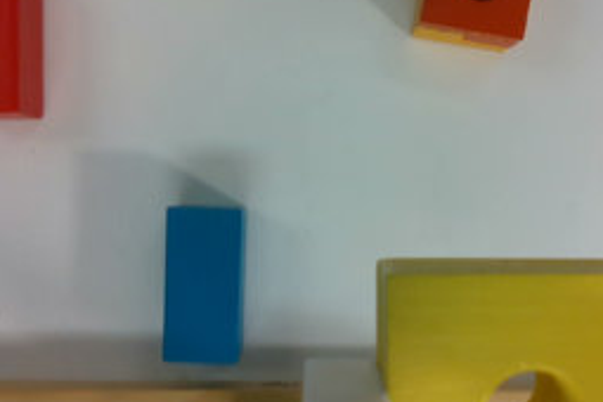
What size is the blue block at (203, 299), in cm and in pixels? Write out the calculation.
Real size ≈ 5.9 cm
Endpoints: (202, 363), (206, 209)
Size in pixels = sqrt((206 - 202)^2 + (363 - 209)^2) = 154 px
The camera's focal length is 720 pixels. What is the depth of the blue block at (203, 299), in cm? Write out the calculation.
Distance from the camera = focal length * real size / size in pixels = 720 * 5.9 / 154 = 27.6 cm
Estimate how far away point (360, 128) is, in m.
0.306
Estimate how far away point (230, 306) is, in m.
0.278
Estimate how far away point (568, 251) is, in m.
0.309
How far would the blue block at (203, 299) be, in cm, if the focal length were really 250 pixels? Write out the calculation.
Distance from the camera = focal length * real size / size in pixels = 250 * 5.9 / 154 = 9.6 cm
